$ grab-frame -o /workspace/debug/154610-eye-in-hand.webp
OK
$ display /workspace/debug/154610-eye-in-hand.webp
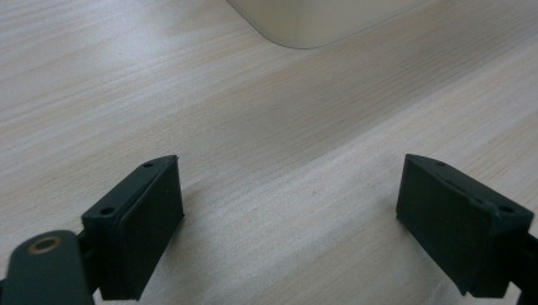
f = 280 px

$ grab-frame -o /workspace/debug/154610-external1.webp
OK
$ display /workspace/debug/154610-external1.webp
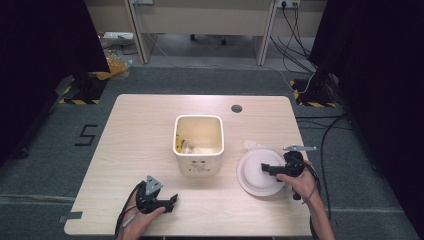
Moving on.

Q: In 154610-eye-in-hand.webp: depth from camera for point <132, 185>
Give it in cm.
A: roughly 6.9 centimetres
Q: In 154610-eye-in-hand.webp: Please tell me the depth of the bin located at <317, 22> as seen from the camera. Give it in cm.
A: roughly 13.3 centimetres
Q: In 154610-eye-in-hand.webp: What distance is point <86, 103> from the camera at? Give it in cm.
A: roughly 12.7 centimetres
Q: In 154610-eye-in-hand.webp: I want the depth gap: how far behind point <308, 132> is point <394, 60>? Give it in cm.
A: roughly 2.2 centimetres
